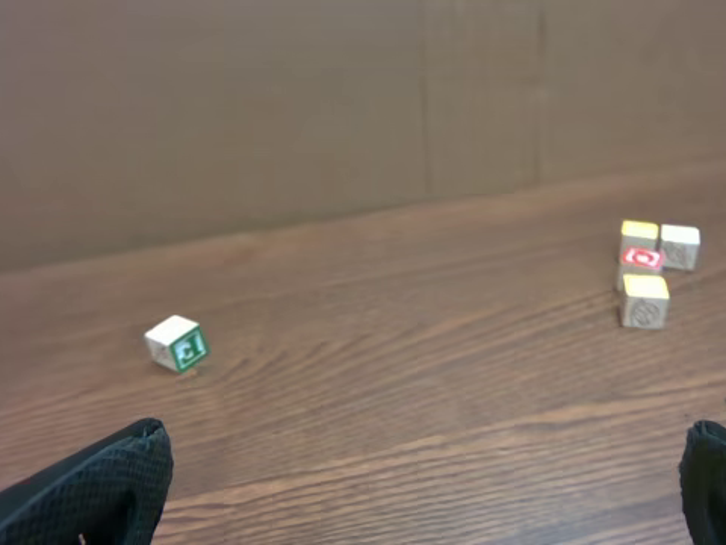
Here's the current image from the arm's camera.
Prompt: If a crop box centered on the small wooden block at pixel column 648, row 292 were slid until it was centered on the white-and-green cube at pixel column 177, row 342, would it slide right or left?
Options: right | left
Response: left

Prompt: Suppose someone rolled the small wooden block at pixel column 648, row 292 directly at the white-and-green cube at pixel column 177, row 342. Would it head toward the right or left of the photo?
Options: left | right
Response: left

